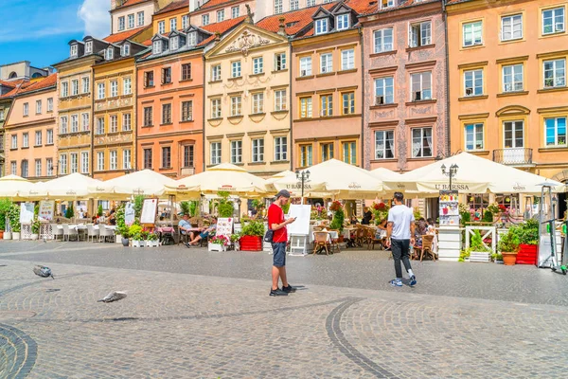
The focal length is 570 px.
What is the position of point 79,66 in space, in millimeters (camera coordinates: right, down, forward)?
(-18019, -10778, 50031)

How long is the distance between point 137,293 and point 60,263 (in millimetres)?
6185

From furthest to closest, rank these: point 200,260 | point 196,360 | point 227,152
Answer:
point 227,152, point 200,260, point 196,360

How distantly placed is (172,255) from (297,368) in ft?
42.7

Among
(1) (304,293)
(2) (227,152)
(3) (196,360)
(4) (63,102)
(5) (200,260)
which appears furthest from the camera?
(4) (63,102)

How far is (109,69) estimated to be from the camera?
47.7 meters

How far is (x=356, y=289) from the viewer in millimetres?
10641

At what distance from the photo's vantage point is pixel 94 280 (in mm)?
11781

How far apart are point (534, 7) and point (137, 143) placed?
30.1 metres

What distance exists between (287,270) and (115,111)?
121 feet

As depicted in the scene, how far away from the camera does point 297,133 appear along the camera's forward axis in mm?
37750

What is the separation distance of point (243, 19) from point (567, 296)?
38.9m

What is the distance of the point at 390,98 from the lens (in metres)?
34.3

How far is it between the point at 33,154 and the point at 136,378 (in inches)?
2099

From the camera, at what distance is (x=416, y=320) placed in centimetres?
778

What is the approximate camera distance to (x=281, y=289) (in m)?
10.2

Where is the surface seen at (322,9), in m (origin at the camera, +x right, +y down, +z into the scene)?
(2.49, -11.73, 37.00)

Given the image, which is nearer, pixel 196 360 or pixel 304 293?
pixel 196 360

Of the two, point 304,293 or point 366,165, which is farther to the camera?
point 366,165

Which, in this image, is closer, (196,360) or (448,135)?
(196,360)

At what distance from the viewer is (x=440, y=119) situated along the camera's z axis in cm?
3250

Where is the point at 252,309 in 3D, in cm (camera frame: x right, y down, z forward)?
(-48, 182, 864)

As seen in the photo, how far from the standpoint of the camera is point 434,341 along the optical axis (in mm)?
6664
